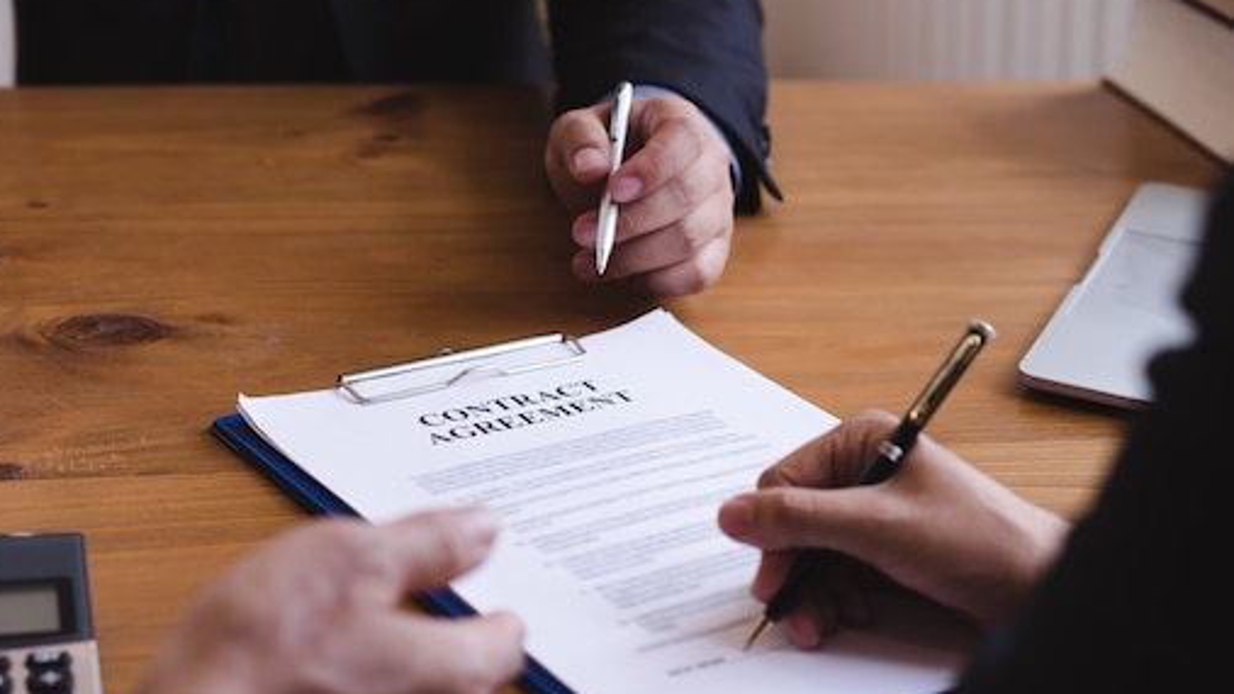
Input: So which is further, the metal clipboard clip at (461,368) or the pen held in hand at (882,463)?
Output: The metal clipboard clip
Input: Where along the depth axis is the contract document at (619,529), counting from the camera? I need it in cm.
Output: 119 cm
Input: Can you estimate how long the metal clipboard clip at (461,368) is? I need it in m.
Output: 0.12 m
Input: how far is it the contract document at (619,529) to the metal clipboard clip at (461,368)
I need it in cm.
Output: 20 cm
